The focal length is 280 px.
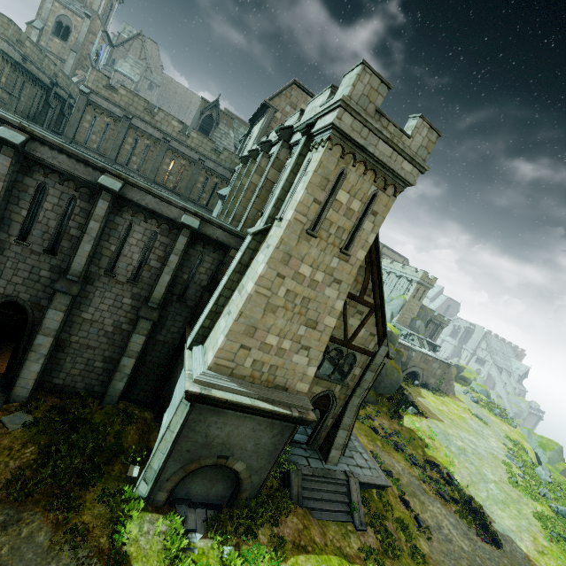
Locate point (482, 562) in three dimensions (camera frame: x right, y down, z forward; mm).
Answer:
(11210, 15719, 15996)

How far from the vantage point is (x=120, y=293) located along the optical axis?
12812mm

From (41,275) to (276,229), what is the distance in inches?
391

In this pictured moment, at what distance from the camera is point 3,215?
1073 centimetres

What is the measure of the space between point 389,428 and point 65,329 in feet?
88.0

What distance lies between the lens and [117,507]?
962 centimetres

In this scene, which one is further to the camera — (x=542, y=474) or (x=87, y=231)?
(x=542, y=474)

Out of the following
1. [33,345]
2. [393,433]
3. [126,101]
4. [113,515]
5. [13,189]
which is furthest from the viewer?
[393,433]

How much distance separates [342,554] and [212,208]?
2623 centimetres

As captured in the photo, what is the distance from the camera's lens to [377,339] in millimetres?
15476

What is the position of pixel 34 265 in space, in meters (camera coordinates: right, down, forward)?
(-10.12, -0.73, 11.51)

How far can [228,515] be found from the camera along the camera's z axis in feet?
37.4

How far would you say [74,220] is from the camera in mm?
11521

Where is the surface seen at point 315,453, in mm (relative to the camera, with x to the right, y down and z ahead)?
(1856, 9590, 16045)

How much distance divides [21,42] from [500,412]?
240 ft

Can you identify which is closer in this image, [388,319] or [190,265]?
[190,265]

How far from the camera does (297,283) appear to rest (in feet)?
34.4

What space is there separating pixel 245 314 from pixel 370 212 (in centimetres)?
602

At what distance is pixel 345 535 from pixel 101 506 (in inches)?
424

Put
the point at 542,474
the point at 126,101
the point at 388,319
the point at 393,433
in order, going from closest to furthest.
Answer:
the point at 126,101, the point at 393,433, the point at 542,474, the point at 388,319

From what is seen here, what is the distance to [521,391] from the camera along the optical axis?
257 feet

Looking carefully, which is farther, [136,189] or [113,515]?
[136,189]

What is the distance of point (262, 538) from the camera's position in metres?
11.0
